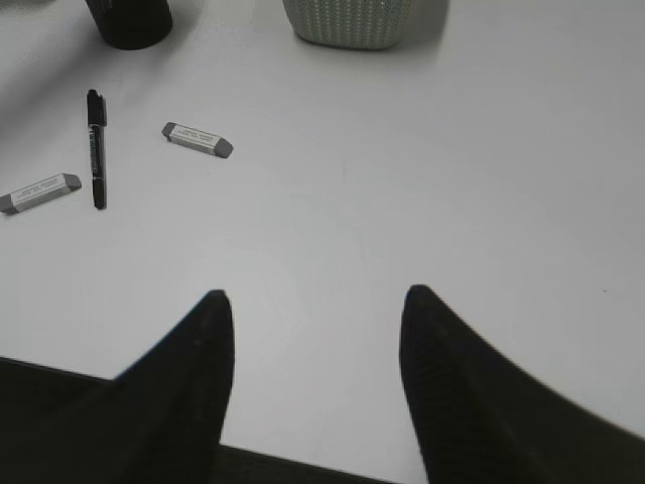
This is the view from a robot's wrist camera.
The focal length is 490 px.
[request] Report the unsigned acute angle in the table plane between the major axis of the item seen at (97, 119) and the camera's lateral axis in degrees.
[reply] Roughly 77 deg
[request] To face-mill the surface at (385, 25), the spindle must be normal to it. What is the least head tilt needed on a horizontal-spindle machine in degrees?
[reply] Roughly 8 deg
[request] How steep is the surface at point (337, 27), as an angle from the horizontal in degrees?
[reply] Roughly 82 deg
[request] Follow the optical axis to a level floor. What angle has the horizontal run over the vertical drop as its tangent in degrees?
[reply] Roughly 29 deg
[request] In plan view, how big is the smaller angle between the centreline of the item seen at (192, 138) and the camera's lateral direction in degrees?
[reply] Roughly 20 deg
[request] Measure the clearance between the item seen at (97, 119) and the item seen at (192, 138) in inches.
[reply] Roughly 2.0 inches
